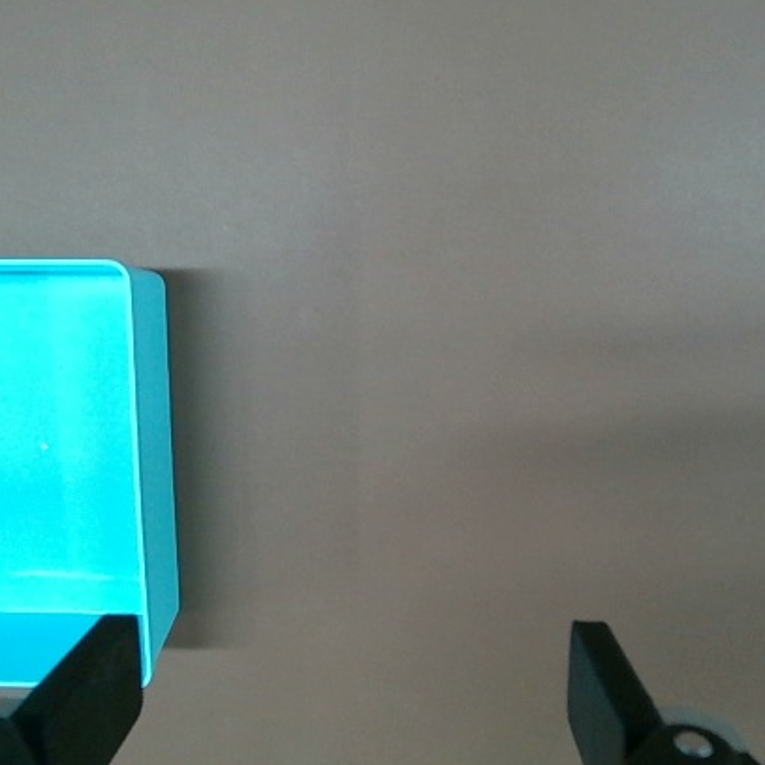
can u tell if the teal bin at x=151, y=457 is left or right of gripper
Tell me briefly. In this image, the teal bin at x=151, y=457 sits on the gripper's left.
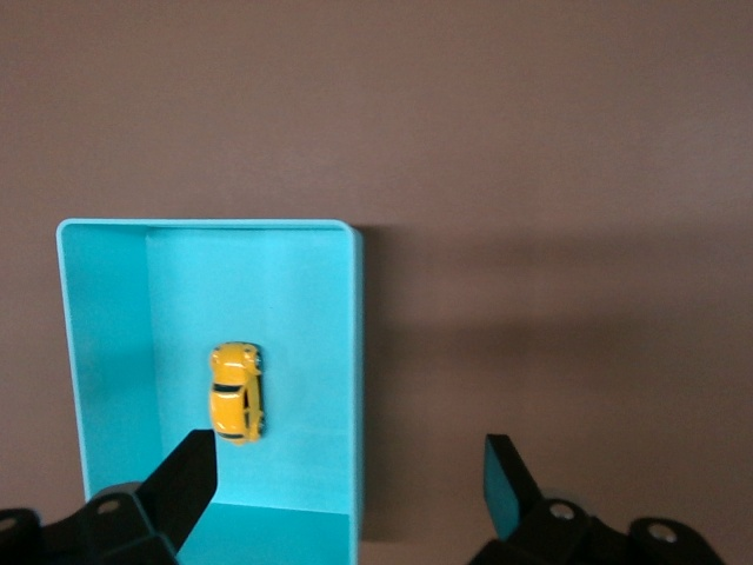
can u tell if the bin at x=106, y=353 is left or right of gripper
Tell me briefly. In this image, the bin at x=106, y=353 sits on the gripper's left.
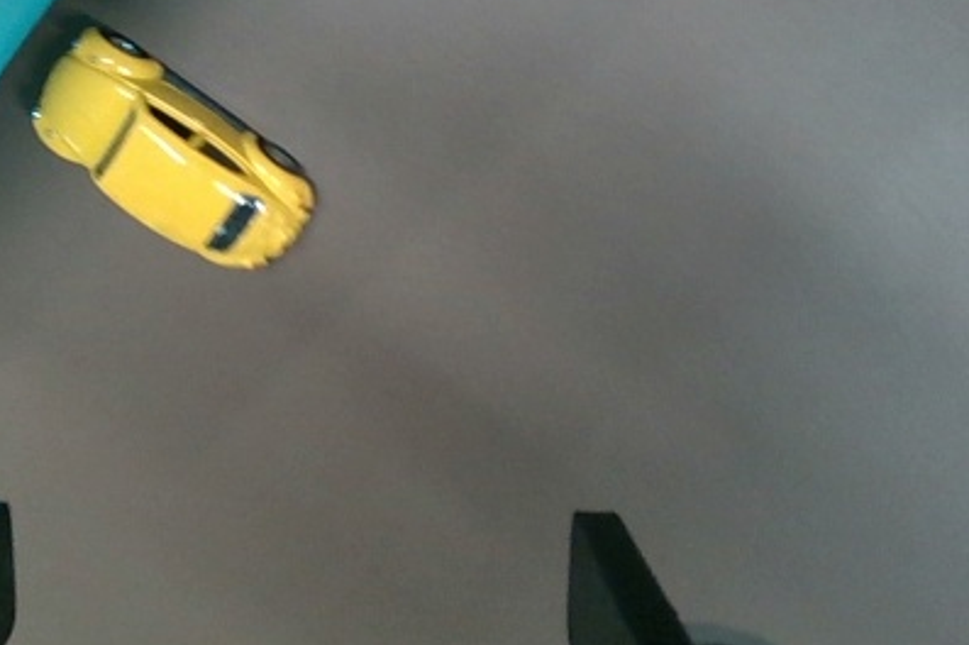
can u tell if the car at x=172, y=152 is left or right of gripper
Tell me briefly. In this image, the car at x=172, y=152 sits on the gripper's left.
